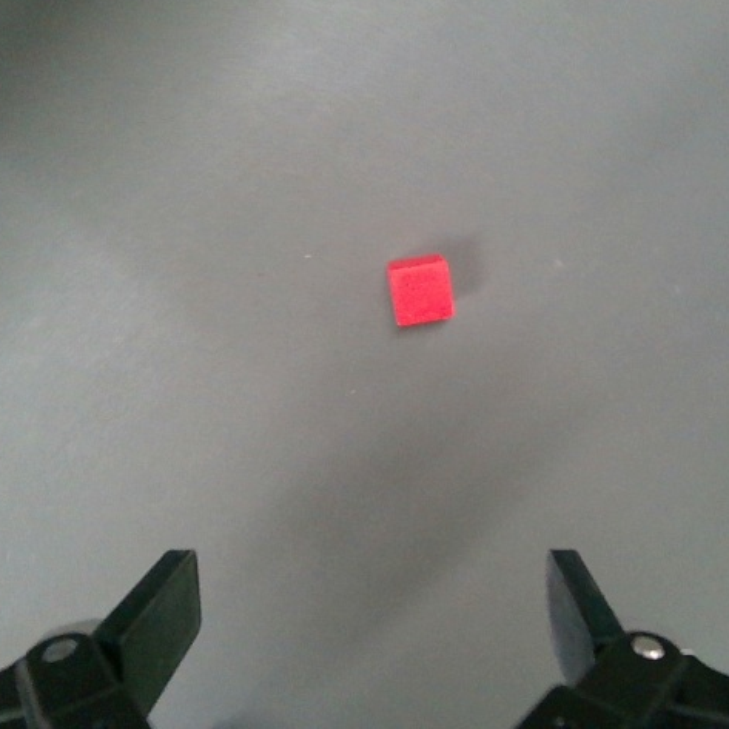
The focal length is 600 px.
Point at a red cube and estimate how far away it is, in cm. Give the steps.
Position in the image: (421, 293)
Edges: (416, 258), (426, 320)
Apparent span = √((426 − 416)² + (320 − 258)²) = 63 px
Actual span ≈ 3.9 cm
Depth = focal length × actual span ÷ apparent span = 600 × 3.9 ÷ 63 = 37.1 cm
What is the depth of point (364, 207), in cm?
38.3
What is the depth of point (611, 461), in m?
0.445
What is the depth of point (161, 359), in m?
0.400
